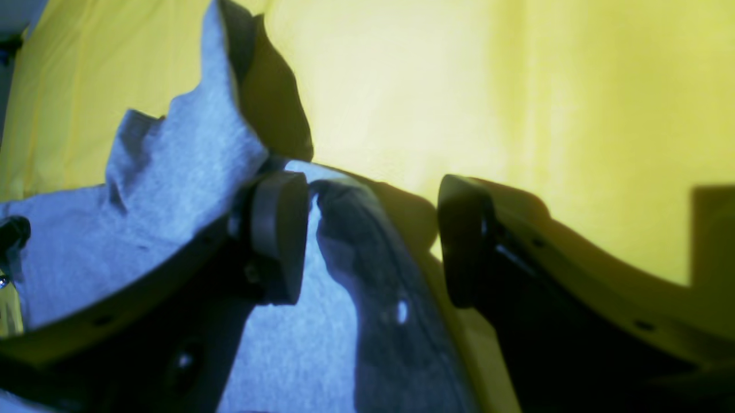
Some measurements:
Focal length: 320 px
| the spot at pixel [223, 328] distance from lens | 0.075 m. |
| the spot at pixel [573, 92] distance from lens | 0.104 m. |
| the spot at pixel [463, 203] distance from lens | 0.091 m. |
| the spot at pixel [707, 191] distance from lens | 0.086 m. |
| the spot at pixel [366, 136] distance from lens | 0.146 m. |
| the spot at pixel [544, 272] distance from lens | 0.065 m. |
